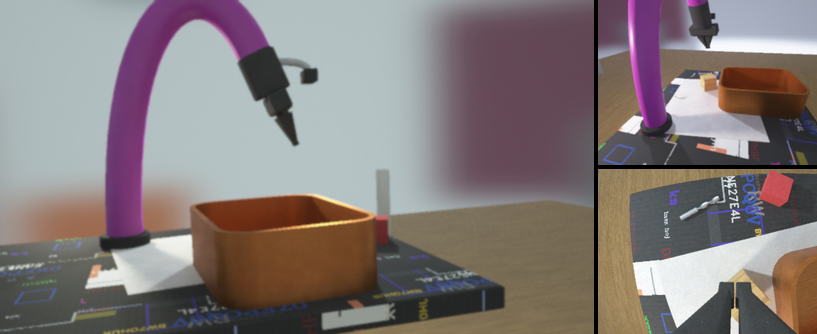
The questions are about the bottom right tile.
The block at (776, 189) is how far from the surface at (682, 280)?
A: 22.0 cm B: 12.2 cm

A: 22.0 cm

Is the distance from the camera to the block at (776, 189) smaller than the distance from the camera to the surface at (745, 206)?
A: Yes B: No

A: Yes

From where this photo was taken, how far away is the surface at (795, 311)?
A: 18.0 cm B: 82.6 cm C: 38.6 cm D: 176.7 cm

A: 18.0 cm

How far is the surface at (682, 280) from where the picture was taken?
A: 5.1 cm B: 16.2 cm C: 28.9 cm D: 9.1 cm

C: 28.9 cm

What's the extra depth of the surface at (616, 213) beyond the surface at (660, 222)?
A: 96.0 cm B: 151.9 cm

A: 96.0 cm

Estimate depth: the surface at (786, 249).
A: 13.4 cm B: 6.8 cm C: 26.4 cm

C: 26.4 cm

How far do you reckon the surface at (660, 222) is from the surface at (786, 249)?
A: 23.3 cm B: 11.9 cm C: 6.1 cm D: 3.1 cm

A: 23.3 cm

